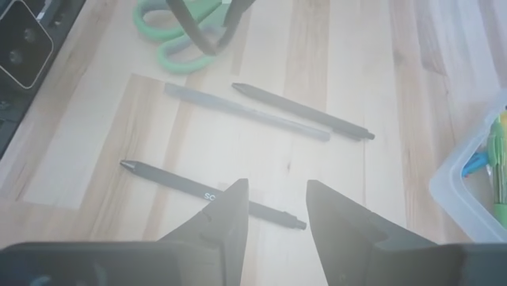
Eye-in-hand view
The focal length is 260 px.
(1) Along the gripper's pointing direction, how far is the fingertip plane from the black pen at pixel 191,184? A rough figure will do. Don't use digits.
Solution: Sixty-eight millimetres
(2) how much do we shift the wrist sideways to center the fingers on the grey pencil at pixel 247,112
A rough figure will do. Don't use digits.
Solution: Eighteen millimetres to the left
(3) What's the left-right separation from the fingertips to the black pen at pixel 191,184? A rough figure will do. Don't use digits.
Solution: Fifty-seven millimetres to the left
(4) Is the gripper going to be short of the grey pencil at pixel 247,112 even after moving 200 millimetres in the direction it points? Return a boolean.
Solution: False
